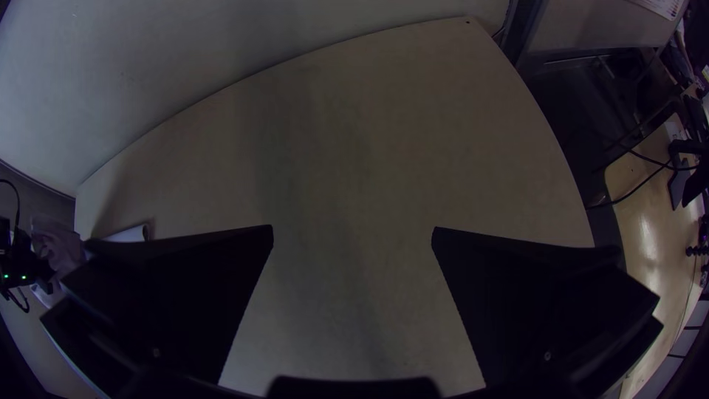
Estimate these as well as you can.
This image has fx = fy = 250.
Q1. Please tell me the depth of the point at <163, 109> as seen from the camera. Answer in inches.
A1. 16.1

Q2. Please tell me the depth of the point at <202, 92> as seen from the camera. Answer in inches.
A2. 16.2

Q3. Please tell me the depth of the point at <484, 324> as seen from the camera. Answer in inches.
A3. 2.5

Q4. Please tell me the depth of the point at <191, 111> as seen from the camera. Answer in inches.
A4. 15.8

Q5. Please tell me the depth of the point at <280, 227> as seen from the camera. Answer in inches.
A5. 11.8

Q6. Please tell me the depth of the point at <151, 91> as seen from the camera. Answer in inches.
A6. 14.1

